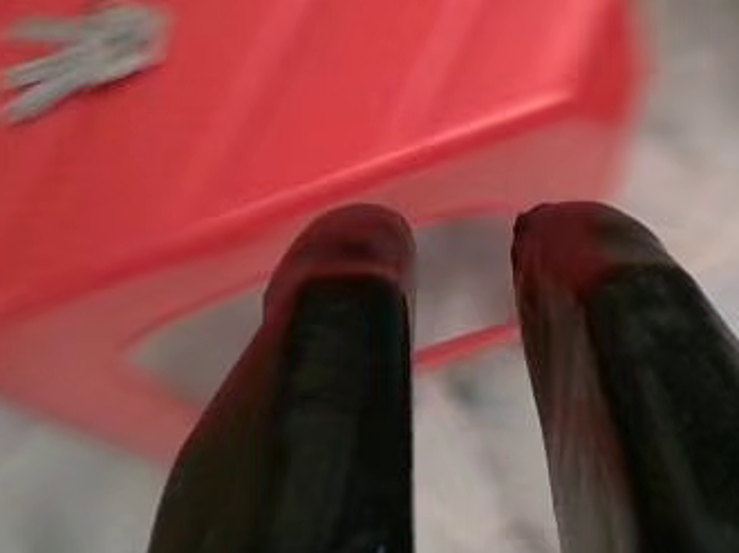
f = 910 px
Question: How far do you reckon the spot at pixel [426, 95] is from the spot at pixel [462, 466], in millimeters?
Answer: Approx. 442 mm.

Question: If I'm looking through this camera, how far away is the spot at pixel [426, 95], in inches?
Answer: Approx. 11.2 in.

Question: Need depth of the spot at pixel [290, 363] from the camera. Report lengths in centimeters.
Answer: Approx. 6.6 cm.

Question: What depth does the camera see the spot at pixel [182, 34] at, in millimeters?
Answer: Approx. 291 mm.

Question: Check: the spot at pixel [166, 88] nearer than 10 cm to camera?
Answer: Nope.

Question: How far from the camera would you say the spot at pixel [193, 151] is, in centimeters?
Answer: Approx. 28.4 cm.

